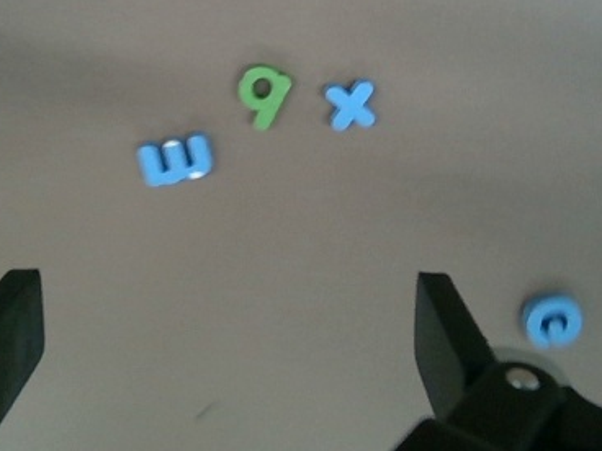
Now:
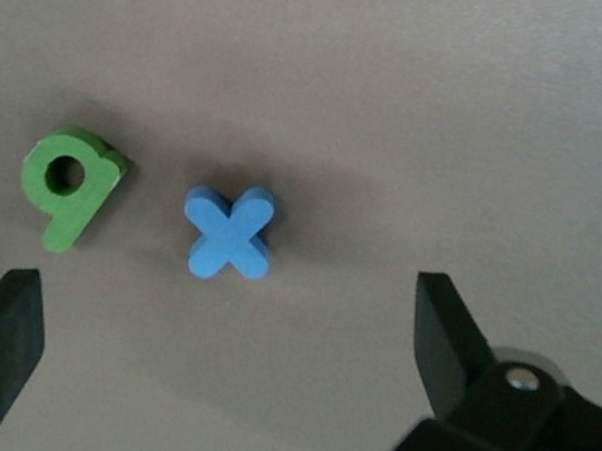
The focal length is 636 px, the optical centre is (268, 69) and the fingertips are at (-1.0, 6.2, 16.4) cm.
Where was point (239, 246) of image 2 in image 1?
[357, 110]
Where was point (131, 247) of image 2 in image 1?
[300, 122]
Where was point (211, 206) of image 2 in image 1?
[339, 91]
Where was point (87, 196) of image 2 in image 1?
[274, 97]
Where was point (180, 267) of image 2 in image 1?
[327, 128]
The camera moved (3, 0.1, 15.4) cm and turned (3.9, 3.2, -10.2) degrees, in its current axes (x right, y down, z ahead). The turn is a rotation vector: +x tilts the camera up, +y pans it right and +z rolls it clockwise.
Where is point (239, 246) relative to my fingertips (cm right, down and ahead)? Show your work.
In image 1: (357, 110)
Lens distortion: small
With the camera's turn undone = (357, 110) rotated by (-3.9, -3.2, 10.2) degrees = (309, 165)
Shift in y = 165 - 246 = -81 px
Pixels from centre = 165 - 69 = 96 px
Depth = (focal length · move down - pixels from centre · move ahead) / shift = (636 · 0.1 - 96 · 15.4) / (-81) = (63.6 - 1478.4) / (-81) = -1414.8 / (-81) = 17.5 cm
Right of the camera = (x - centre x) · depth / focal length = (239 - 268) · 17.5 / 636 = -0.8 cm
Down from the camera = (y - centre y) · depth / focal length = (246 - 69) · 17.5 / 636 = 4.9 cm
From the fingertips = (right, down, depth) - fingertips = (-0.8, 4.9, 17.5) - (-1.0, 6.2, 16.4) = (0.2, -1.3, 1.1) cm
Is that point where the fingertips would close? maybe
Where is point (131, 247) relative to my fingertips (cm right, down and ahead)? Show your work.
In image 1: (300, 122)
Lens distortion: small
With the camera's turn undone = (300, 122) rotated by (-3.9, -3.2, 10.2) degrees = (251, 167)
Shift in x = 251 - 131 = 120 px
Pixels from centre = 251 - 268 = -17 px
Depth = (focal length · move right - pixels from centre · move ahead) / shift = (636 · 3 - (-17) · 15.4) / 120 = (1908 - (-261.8)) / 120 = 2169.8 / 120 = 18.1 cm
Right of the camera = (x - centre x) · depth / focal length = (131 - 268) · 18.1 / 636 = -3.9 cm
Down from the camera = (y - centre y) · depth / focal length = (247 - 69) · 18.1 / 636 = 5.1 cm
From the fingertips = (right, down, depth) - fingertips = (-3.9, 5.1, 18.1) - (-1.0, 6.2, 16.4) = (-2.9, -1.1, 1.7) cm
Is that point where the fingertips would close? no
